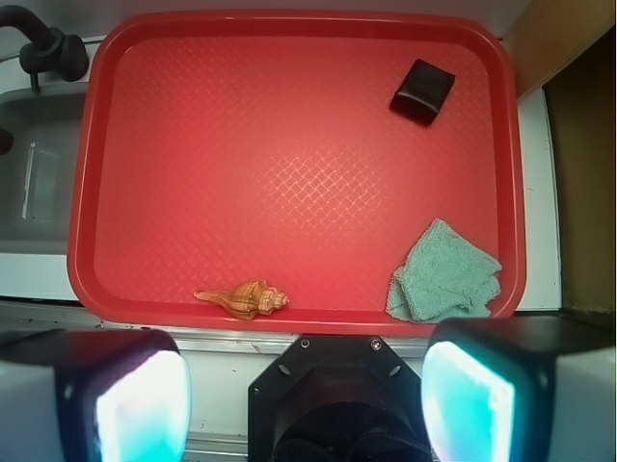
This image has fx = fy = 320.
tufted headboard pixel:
not in the image
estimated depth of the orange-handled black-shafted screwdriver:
not in view
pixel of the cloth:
column 443, row 274
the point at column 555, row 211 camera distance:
298 mm
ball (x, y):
not in frame
